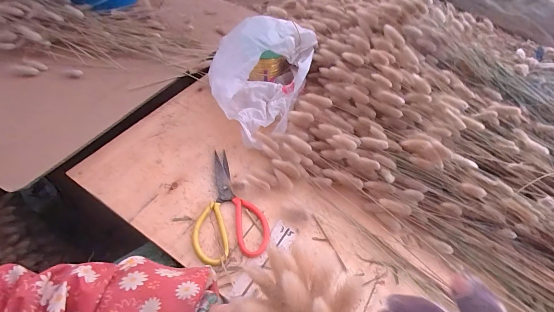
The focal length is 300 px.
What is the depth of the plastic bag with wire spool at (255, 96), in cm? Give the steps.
Edges: (294, 22), (245, 144)
Actual size across the line of sight: about 25.7 cm
Size in pixels = sqrt((294 - 245)^2 + (144 - 22)^2) = 131 px
Distance from the camera = focal length * actual size / size in pixels = 300 * 25.7 / 131 = 58.9 cm
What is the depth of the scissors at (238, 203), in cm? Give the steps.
Edges: (215, 150), (215, 265)
Actual size across the line of sight: about 18.2 cm
Size in pixels = 265 - 150 = 115 px
Distance from the camera = focal length * actual size / size in pixels = 300 * 18.2 / 115 = 47.5 cm
